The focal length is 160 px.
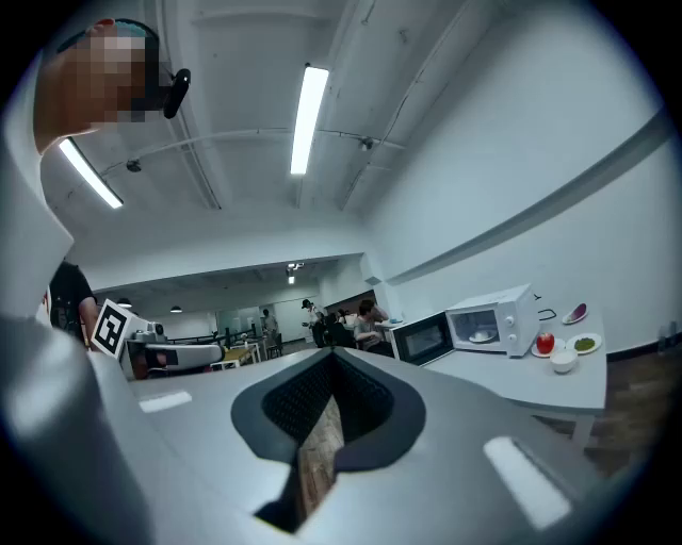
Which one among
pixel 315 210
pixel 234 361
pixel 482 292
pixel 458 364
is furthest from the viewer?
pixel 315 210

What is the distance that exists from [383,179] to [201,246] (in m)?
3.330

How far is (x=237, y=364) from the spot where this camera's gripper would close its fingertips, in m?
2.719

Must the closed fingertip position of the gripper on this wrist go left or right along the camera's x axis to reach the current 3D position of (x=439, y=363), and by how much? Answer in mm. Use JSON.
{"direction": "right", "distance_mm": 533}

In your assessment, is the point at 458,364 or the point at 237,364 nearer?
the point at 458,364

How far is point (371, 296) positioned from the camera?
3.735m

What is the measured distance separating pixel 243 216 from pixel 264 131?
1706 mm

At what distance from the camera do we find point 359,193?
2868 millimetres

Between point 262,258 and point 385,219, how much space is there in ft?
7.217

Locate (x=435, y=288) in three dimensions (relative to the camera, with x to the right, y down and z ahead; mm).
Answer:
(1344, 280, 2065)

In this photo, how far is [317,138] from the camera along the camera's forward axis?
67.28 inches

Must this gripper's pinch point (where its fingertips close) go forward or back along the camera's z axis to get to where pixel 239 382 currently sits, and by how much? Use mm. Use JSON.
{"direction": "back", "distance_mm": 54}

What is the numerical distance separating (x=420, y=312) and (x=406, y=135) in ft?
8.661

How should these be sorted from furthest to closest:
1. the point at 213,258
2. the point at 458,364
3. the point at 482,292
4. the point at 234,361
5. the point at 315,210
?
the point at 315,210 → the point at 213,258 → the point at 234,361 → the point at 482,292 → the point at 458,364

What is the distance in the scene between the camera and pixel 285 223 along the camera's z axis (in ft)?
9.349

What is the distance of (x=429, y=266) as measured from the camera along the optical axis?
2101mm

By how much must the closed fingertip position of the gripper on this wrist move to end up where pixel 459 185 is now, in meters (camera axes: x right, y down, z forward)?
(1.269, -0.934, 1.244)

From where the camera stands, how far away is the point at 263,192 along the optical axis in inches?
103.83

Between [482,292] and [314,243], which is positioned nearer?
[482,292]

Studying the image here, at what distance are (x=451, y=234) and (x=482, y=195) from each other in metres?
0.542

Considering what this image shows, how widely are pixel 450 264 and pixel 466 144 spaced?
54.55 inches

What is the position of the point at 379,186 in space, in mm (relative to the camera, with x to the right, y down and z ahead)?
(705, -1459, 2617)

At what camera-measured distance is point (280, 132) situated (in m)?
1.383

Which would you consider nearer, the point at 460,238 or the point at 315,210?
the point at 460,238

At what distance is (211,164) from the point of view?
1642 millimetres

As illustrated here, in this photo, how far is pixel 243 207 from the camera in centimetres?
266.7

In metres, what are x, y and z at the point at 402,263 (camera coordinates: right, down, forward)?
(0.996, -0.092, 2.472)
